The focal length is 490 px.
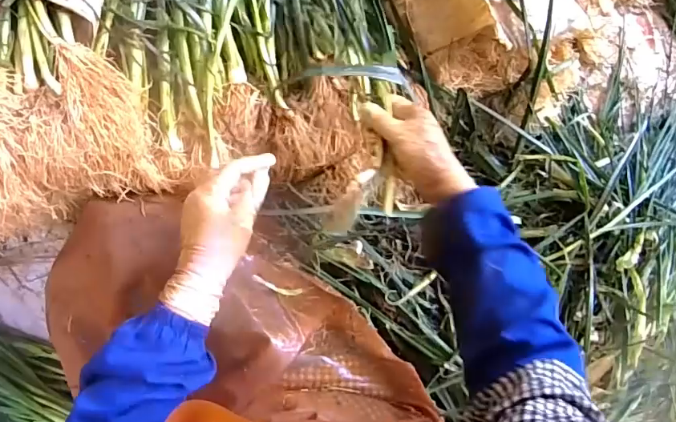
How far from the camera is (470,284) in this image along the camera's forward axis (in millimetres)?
474

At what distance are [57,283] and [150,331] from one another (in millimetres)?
273

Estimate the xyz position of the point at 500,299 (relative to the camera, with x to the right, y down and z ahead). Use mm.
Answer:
(160, 84, 454)

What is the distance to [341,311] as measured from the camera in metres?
0.593

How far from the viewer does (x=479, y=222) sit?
466 mm

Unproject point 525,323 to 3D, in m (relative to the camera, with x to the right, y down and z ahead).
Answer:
(0.184, 0.107, 0.441)

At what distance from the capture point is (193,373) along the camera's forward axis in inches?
16.39

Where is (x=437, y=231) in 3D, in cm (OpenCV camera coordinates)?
(10.5, 2.2, 51.2)

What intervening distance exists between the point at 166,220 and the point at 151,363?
7.13 inches

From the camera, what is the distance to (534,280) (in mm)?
457

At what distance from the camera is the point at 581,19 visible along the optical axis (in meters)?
0.686

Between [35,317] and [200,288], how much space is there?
622 mm

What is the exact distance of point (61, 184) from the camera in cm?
46.9

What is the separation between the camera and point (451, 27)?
0.639 metres

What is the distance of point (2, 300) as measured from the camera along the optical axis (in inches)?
31.23
